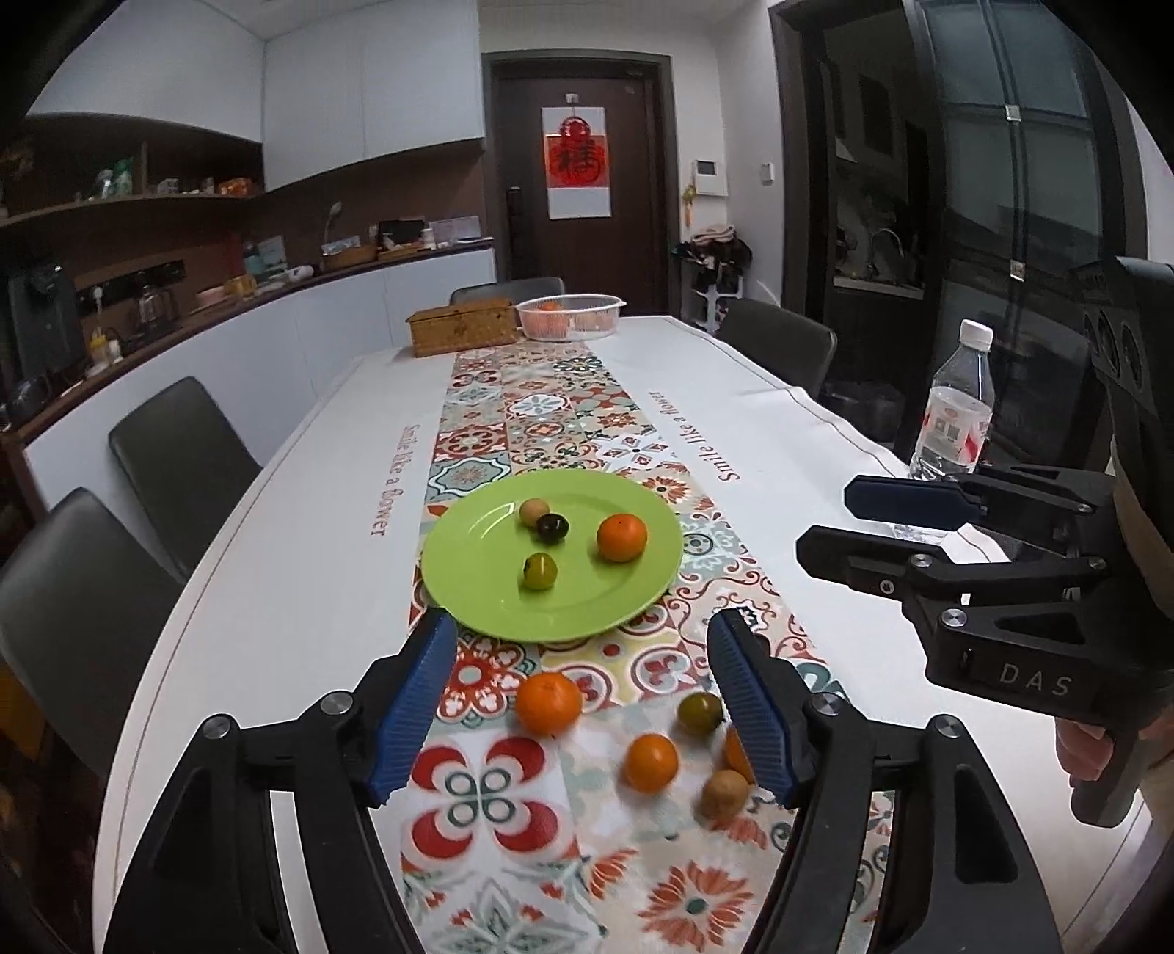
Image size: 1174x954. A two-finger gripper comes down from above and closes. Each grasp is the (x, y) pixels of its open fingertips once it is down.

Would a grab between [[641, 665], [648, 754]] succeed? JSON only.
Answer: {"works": false, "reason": "finger_hits_object"}

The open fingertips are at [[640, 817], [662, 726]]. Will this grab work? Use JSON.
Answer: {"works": true}

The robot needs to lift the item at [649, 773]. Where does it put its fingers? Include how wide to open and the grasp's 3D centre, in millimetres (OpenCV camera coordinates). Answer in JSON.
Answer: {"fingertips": [[649, 826], [650, 718]], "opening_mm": 71, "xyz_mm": [38, 153, 219]}

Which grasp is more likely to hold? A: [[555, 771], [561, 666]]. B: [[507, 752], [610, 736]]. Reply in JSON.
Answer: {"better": "A", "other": "slips"}

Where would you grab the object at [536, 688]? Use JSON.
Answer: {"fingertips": [[503, 724], [600, 704]]}

